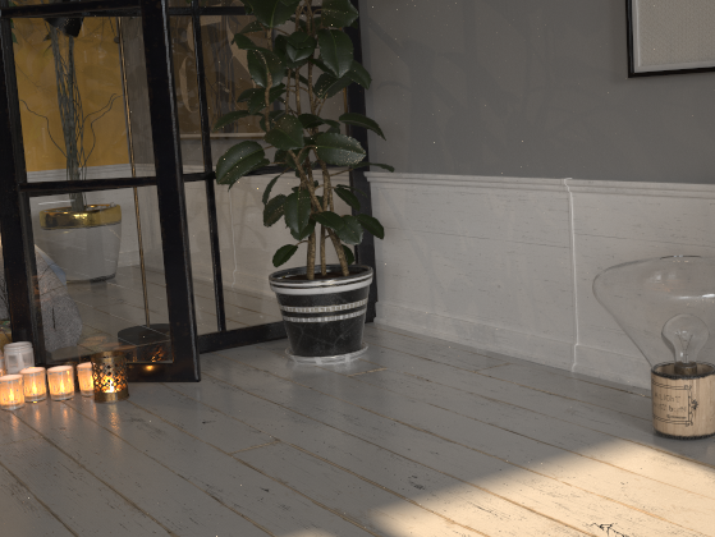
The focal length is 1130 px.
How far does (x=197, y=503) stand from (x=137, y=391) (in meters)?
1.13

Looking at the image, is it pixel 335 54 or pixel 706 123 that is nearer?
pixel 706 123

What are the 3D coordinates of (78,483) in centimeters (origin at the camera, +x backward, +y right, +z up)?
(-276, -67, -52)

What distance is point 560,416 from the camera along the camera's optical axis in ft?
9.87

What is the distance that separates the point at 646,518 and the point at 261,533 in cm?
78

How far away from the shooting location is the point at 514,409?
3.10 m

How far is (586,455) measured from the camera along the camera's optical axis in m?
2.67

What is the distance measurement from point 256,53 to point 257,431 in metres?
1.15

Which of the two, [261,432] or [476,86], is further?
[476,86]

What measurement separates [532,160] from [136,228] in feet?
4.18

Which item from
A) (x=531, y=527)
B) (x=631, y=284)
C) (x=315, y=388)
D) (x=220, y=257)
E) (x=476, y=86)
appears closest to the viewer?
(x=531, y=527)

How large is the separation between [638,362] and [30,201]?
1.99 m

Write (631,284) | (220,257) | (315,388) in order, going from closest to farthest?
(631,284) < (315,388) < (220,257)

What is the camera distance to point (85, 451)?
301cm

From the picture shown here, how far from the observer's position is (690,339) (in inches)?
102

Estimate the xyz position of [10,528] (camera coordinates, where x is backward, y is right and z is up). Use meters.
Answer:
(-2.49, -0.75, -0.56)

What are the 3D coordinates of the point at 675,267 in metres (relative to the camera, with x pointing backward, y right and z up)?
(-2.64, 0.75, 0.00)

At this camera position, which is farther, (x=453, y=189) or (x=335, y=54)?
(x=453, y=189)

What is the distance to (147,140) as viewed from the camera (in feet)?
11.7

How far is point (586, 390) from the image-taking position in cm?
325

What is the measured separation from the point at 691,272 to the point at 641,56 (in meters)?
0.75

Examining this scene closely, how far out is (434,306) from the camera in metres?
4.14

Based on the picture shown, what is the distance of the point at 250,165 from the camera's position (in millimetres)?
3574
